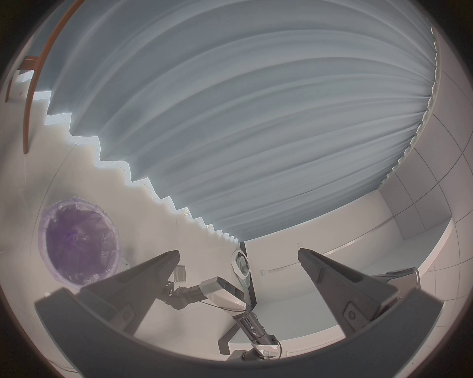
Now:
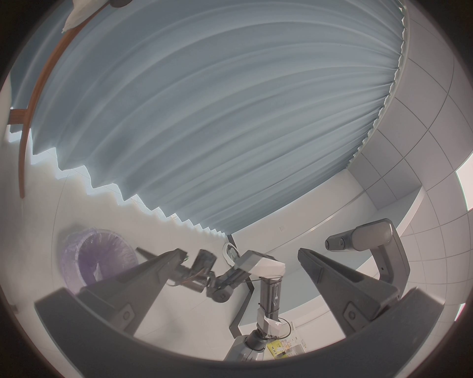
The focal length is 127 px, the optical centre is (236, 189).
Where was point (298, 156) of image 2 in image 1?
[333, 165]
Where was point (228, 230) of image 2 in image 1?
[242, 237]
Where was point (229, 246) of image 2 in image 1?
[239, 253]
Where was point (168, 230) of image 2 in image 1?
[175, 224]
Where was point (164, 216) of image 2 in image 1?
[174, 208]
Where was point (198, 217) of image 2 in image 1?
[212, 216]
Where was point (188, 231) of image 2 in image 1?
[198, 230]
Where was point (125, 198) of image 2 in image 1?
[133, 178]
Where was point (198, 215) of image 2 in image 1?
[212, 215]
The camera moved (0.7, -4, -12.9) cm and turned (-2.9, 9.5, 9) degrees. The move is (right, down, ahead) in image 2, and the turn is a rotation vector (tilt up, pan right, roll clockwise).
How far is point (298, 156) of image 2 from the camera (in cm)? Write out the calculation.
Match in image 1: (333, 165)
Lens distortion: too large to triangulate
Estimated depth ≈ 101.8 cm
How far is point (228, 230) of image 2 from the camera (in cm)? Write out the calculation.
Match in image 1: (242, 237)
Lens distortion: small
With the camera's turn undone = (242, 237) rotated by (2.9, -9.5, -9) degrees = (228, 230)
Disparity in x = 228 - 228 = 0 px, too small to triangulate
Estimated depth ≈ 205.6 cm
